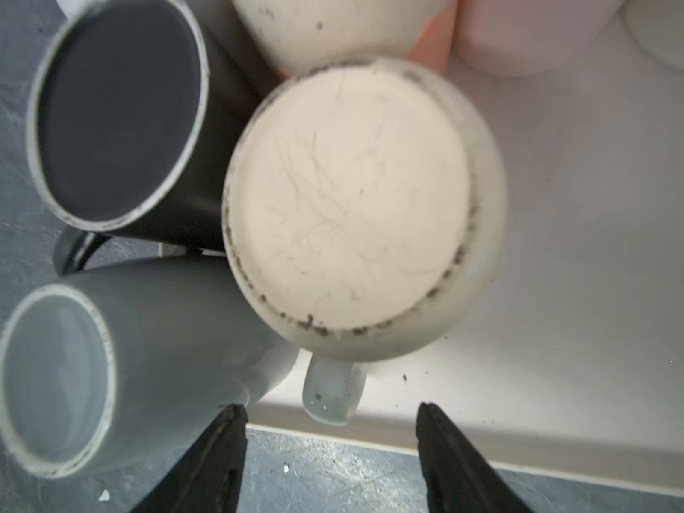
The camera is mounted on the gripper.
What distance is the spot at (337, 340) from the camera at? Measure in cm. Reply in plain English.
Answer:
The spot at (337, 340) sits 7.1 cm from the camera.
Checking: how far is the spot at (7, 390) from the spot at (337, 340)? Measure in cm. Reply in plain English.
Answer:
As the crow flies, the spot at (7, 390) to the spot at (337, 340) is 10.7 cm.
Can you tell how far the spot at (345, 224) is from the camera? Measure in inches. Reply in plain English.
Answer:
Relative to the camera, the spot at (345, 224) sits at a depth of 2.9 in.
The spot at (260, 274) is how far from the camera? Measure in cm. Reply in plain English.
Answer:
The camera sees the spot at (260, 274) at a depth of 7.7 cm.
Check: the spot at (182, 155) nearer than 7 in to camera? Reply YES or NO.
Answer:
YES
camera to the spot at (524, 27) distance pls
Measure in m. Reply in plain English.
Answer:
The camera sees the spot at (524, 27) at a depth of 0.126 m.
